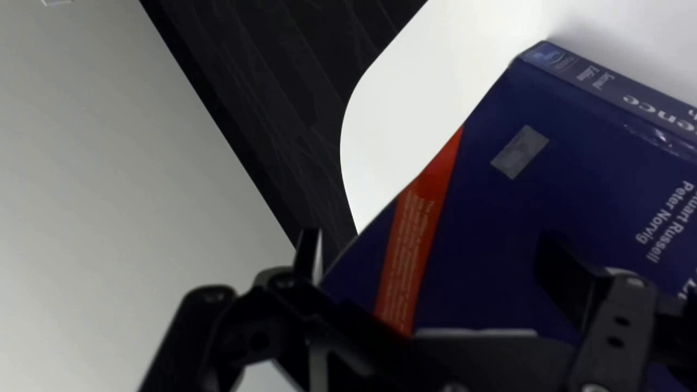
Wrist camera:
Measured from the camera, the closer of point (67, 66) and the navy cover at (490, 218) is the navy cover at (490, 218).
